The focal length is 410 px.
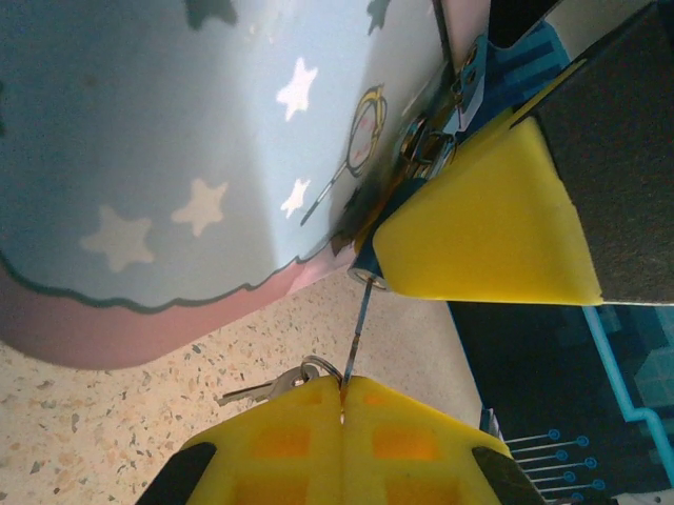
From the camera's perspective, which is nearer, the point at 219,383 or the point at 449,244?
the point at 449,244

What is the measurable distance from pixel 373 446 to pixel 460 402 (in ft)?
1.76

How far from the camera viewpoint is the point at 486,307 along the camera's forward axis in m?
0.73

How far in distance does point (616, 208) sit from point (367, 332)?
0.28 meters

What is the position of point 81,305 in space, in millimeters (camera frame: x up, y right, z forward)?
(-6, -27, 43)

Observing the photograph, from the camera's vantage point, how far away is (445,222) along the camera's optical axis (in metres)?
0.08

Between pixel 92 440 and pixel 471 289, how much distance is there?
11.7 cm

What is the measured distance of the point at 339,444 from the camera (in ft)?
0.21

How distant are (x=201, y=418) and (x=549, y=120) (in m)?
0.15

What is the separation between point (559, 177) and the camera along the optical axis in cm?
7.4

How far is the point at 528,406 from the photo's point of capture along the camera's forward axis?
0.71 meters

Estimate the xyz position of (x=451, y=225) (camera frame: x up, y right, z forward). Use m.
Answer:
(0.005, 0.022, 0.080)

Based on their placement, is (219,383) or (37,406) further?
(219,383)

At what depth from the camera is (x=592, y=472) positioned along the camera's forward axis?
0.67 m

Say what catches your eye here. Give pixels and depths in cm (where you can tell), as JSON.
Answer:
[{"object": "pale blue tin", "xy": [159, 126], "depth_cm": 3.8}, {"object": "padlock", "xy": [368, 276], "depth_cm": 9.6}, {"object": "speckled table", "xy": [127, 443], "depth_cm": 13.0}, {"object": "key", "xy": [358, 335]}]

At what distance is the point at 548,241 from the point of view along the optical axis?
74 mm

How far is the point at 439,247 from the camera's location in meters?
0.08

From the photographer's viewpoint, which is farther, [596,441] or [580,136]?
[596,441]
